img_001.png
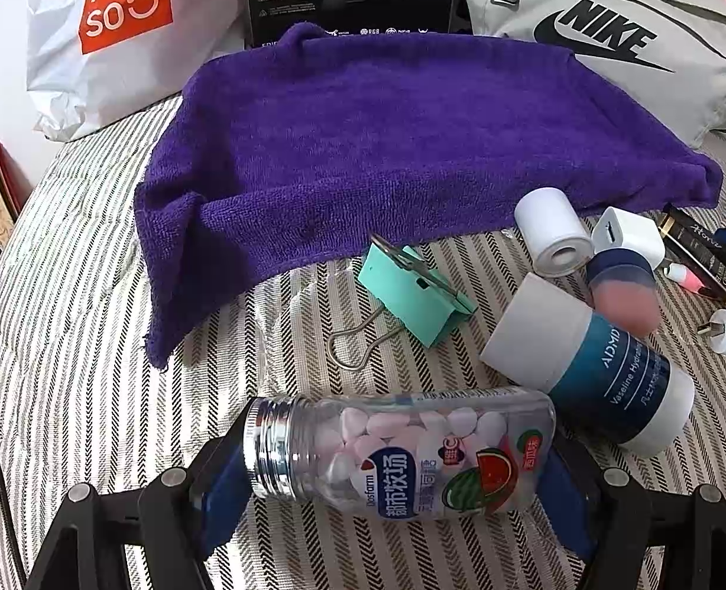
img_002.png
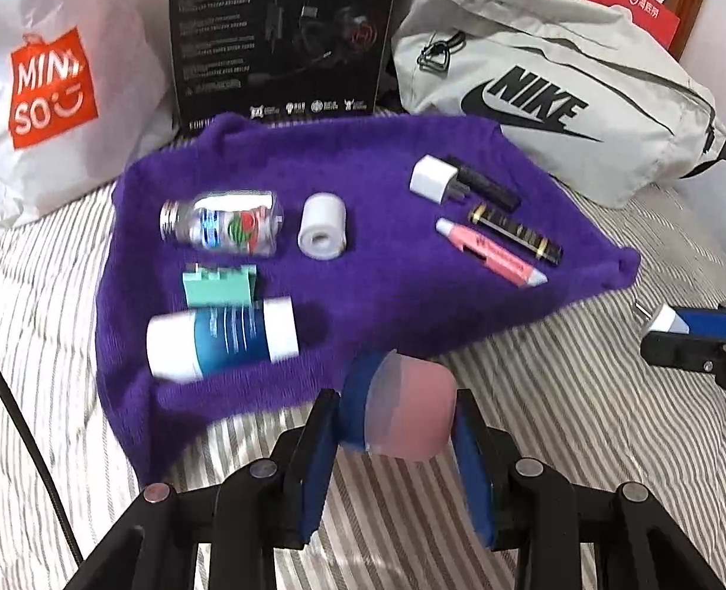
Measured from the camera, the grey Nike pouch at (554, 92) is 27.3 cm away.
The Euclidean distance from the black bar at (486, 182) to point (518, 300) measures 14.4 cm.
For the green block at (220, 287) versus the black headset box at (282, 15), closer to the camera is the green block.
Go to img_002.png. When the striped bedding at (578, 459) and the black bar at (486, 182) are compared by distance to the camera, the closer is the striped bedding.
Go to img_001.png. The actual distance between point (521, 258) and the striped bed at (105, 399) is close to 19.6 cm.
